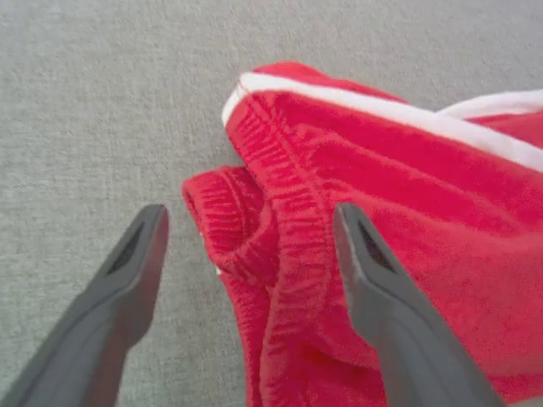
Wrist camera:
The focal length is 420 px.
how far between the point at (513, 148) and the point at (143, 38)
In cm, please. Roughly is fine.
Estimated: 19 cm.

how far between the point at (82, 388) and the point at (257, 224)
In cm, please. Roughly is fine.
Estimated: 9 cm.

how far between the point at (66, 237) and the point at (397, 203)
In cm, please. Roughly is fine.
Estimated: 13 cm.

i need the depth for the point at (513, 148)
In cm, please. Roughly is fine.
I'd say 20 cm.

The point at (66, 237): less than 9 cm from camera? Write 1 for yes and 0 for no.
0

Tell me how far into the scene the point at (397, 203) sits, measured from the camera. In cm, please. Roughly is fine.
That's 17 cm.

